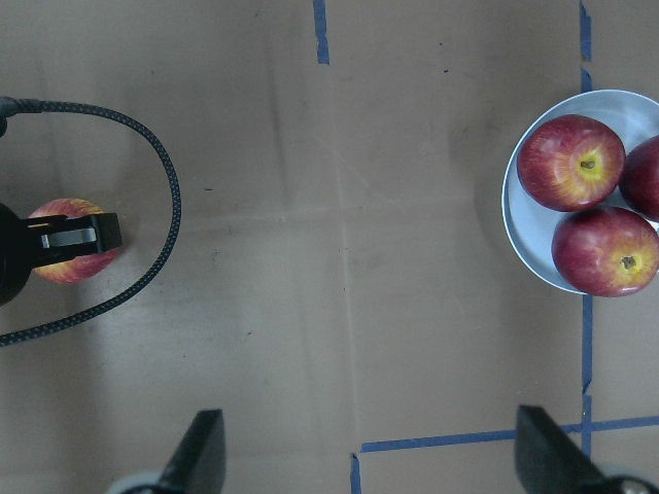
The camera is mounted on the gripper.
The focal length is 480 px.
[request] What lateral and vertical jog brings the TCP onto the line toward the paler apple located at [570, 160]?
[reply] Right: 17.0 cm; up: 10.4 cm
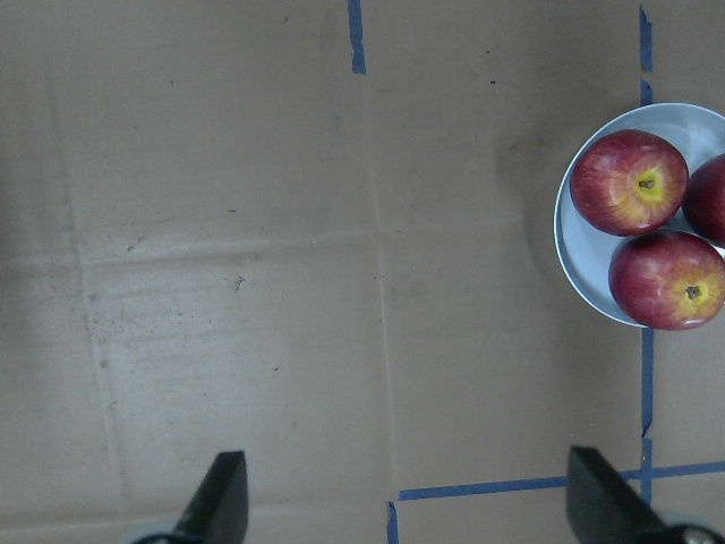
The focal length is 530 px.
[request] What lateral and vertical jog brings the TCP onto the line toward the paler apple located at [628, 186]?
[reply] Right: 17.1 cm; up: 9.7 cm
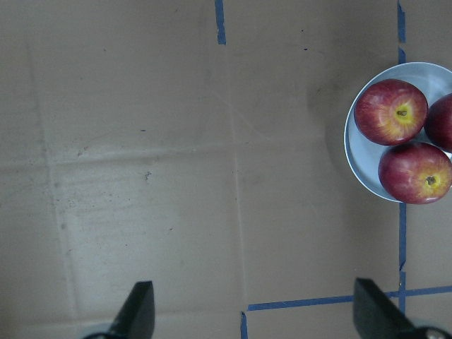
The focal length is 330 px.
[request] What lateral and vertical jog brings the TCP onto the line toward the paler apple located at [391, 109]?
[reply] Right: 17.1 cm; up: 10.5 cm
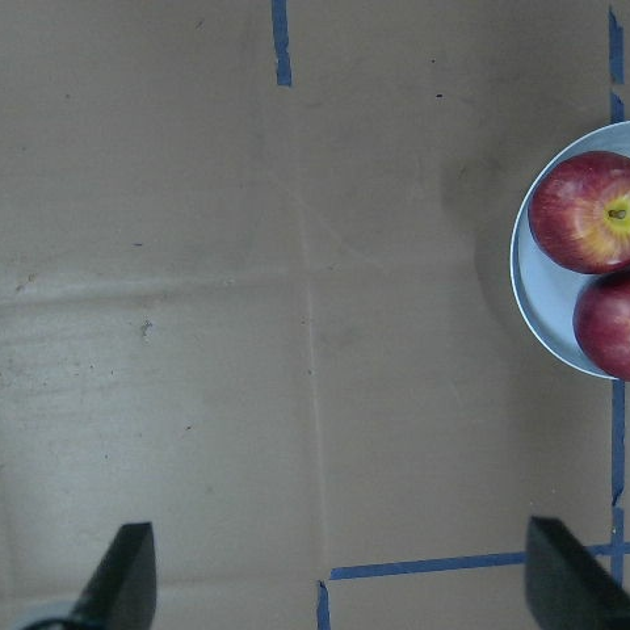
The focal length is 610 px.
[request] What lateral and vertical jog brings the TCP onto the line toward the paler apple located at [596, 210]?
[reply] Right: 17.1 cm; up: 10.0 cm
